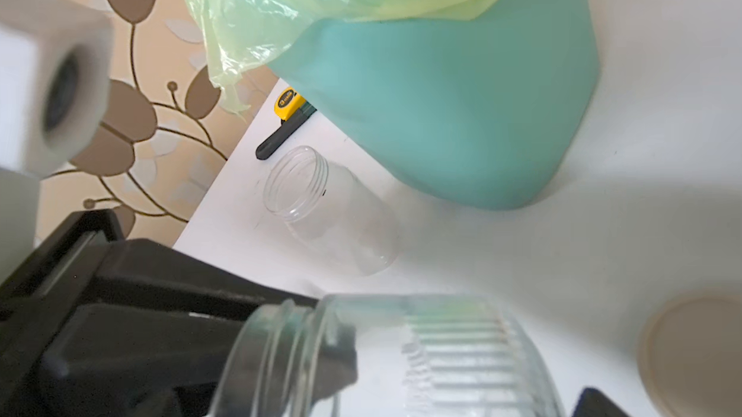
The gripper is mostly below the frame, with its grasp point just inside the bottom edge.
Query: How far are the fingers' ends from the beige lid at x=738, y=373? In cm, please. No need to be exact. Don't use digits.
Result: twenty-three centimetres
